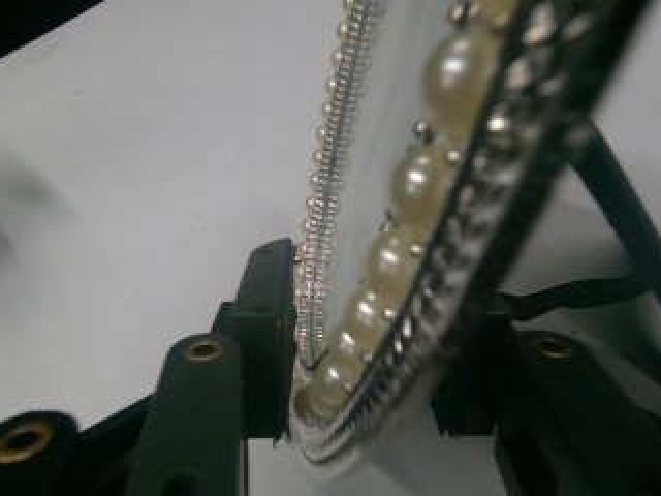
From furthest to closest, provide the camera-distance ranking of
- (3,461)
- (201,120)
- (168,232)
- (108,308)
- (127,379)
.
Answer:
(201,120) > (168,232) > (108,308) > (127,379) > (3,461)

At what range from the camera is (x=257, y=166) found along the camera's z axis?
22.0 centimetres

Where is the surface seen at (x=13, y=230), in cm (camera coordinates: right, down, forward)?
(-16.9, -0.9, 23.1)

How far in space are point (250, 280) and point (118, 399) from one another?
0.102m

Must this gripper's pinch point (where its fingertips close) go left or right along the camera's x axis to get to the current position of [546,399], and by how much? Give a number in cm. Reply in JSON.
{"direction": "right", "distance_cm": 2.4}

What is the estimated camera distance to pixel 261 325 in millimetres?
75

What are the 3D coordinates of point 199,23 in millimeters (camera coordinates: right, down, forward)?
(-102, -174, 343)

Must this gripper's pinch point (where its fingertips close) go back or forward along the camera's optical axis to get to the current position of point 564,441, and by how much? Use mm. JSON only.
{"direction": "back", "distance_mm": 58}

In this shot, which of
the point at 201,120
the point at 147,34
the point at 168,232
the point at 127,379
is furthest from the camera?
the point at 147,34

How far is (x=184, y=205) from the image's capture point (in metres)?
0.213

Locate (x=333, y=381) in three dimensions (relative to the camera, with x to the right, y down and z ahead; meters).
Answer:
(0.000, 0.023, 0.079)

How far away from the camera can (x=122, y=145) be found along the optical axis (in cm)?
25.9

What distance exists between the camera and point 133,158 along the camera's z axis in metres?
0.248

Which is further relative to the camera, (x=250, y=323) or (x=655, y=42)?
(x=655, y=42)

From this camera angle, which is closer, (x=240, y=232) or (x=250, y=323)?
(x=250, y=323)

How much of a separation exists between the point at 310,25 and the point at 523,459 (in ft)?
0.974

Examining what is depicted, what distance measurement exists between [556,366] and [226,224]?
157mm

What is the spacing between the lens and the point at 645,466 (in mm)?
50

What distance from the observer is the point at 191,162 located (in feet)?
0.767

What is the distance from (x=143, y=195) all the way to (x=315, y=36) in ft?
0.499

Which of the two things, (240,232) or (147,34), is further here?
(147,34)

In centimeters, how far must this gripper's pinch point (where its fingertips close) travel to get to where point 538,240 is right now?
8.5

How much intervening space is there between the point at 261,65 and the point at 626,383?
0.824ft

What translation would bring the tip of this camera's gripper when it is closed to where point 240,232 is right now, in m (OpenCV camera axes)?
(-0.044, -0.013, 0.082)

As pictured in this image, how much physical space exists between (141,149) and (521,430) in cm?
24.4

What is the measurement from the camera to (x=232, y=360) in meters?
0.066

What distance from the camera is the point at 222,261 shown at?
187 mm
